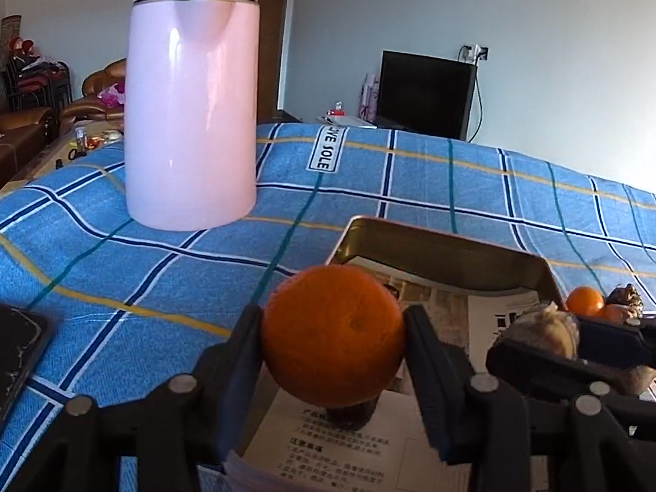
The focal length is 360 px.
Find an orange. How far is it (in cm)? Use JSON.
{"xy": [332, 326], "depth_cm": 9.8}
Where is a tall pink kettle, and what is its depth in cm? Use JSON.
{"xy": [194, 34], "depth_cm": 24.1}
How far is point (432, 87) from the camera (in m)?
1.732
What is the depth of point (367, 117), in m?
2.433
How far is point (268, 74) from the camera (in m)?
4.197
